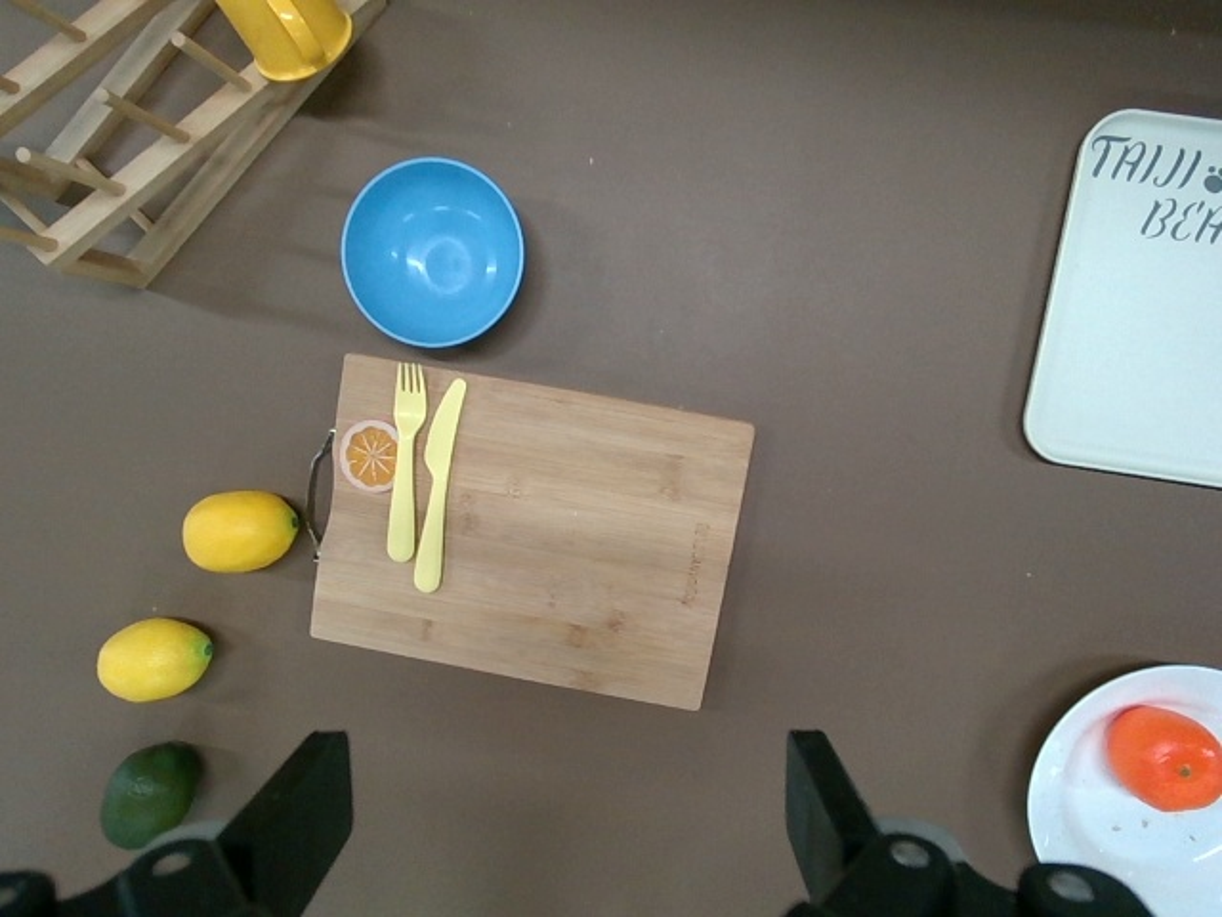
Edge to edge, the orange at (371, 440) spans 47 mm.
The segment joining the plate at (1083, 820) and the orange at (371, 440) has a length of 655 mm.
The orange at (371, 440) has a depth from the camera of 590 mm.
